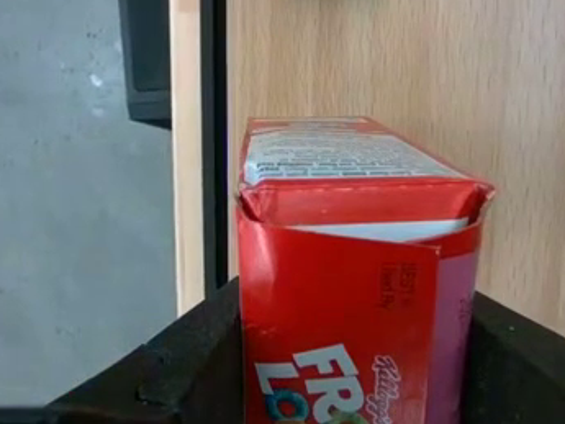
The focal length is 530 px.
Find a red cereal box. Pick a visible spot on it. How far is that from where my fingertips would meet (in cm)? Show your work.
Where the fingertips would meet: pixel (345, 299), depth: about 11.0 cm
Red cereal box: pixel (359, 210), depth: about 7.3 cm
Ahead = object depth - fingertip depth = 7.3 - 11.0 = -3.7 cm
Right of the fingertips: about -0.1 cm
Down from the fingertips: about -1.9 cm
Straight-line distance = sqrt(ahead^2 + right^2 + down^2) = sqrt((-3.7)^2 + (-0.1)^2 + (-1.9)^2) = 4.2 cm
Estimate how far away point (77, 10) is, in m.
1.098
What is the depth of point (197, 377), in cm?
6.6
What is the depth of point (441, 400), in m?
0.081
